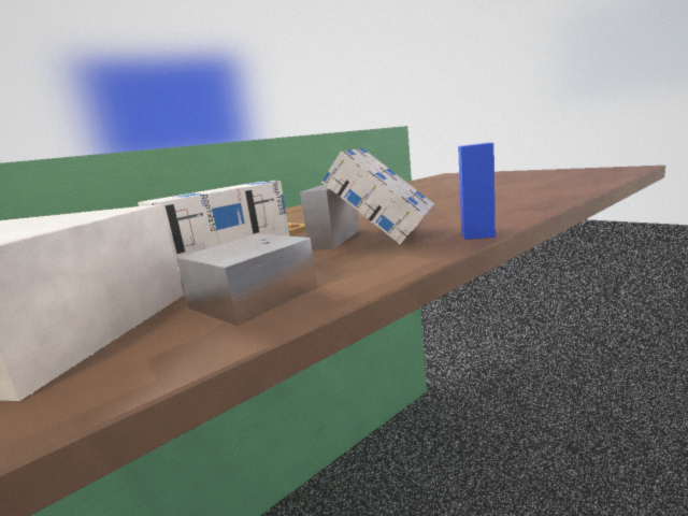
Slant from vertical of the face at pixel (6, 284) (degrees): 0
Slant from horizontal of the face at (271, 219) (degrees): 90
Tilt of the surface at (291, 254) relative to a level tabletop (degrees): 90
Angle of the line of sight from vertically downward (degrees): 74
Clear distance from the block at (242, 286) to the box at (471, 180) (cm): 20
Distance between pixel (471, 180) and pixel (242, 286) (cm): 29
